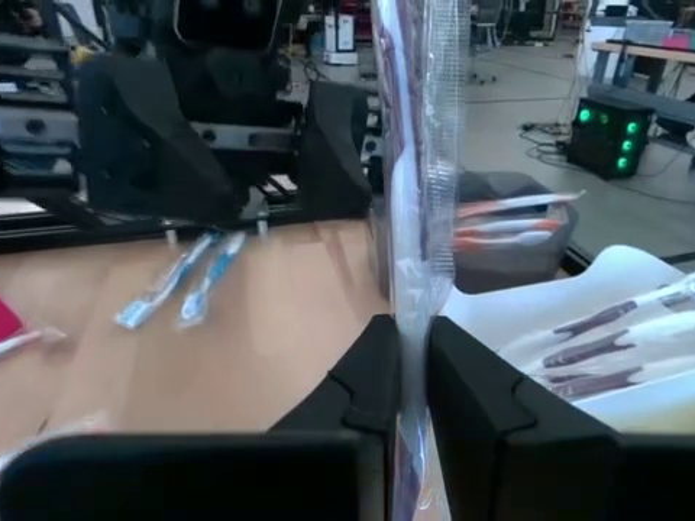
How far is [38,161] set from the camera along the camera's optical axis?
18.3 cm

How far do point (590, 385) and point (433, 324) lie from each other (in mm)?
267

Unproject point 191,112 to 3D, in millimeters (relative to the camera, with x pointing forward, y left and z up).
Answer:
(204, 66, 64)

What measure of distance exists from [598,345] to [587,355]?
1.1cm

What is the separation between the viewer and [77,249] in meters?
0.558

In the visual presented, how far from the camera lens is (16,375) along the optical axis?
0.374 metres

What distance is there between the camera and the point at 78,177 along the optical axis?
0.627ft

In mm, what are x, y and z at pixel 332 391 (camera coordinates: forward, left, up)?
(69, 2, -19)

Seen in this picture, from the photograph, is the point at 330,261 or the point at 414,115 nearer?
the point at 414,115

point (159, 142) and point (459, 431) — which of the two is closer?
point (459, 431)

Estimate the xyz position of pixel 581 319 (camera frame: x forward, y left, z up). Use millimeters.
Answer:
(345, -176, -44)

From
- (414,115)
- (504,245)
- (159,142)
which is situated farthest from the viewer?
(504,245)

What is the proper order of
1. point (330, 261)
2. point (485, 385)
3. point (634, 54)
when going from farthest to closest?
point (634, 54), point (330, 261), point (485, 385)

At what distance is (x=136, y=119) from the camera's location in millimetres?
162

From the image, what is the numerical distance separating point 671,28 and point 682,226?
138.1cm

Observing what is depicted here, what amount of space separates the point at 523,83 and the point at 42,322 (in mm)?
5397

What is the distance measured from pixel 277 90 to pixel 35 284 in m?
0.410

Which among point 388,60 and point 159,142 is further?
point 159,142

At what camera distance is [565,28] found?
4.977 m

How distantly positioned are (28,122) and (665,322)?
37.4cm

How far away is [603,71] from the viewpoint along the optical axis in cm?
340.9

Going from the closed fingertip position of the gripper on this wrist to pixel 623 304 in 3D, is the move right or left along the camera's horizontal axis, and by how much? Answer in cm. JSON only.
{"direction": "right", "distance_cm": 18.9}

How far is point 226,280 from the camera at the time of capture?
49.5cm

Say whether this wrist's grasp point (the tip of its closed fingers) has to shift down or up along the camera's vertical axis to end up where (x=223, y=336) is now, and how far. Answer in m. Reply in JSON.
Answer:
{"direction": "down", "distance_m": 0.048}

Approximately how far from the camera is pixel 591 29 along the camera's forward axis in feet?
11.305

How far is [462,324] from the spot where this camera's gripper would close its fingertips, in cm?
26.6

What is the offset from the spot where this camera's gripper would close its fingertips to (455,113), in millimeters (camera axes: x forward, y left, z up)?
(-11, -7, 49)
